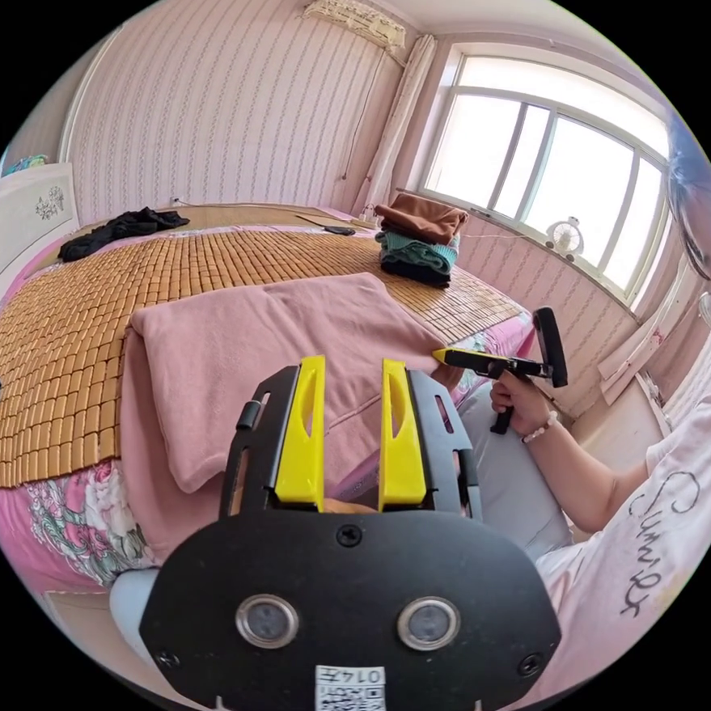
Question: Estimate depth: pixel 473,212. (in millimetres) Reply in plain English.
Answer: In this image, the depth of pixel 473,212 is roughly 1540 millimetres.

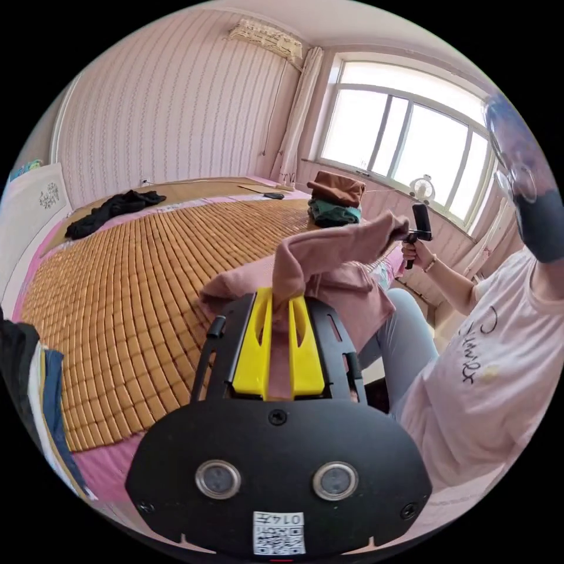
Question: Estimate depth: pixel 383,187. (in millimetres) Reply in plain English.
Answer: In this image, the depth of pixel 383,187 is roughly 1478 millimetres.

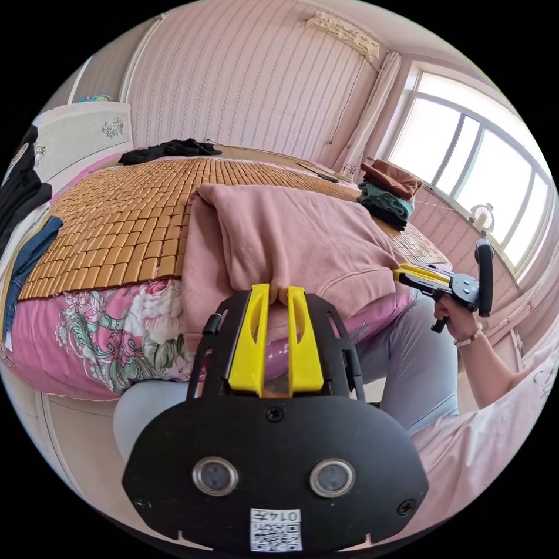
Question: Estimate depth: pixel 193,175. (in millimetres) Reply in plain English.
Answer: In this image, the depth of pixel 193,175 is roughly 470 millimetres.

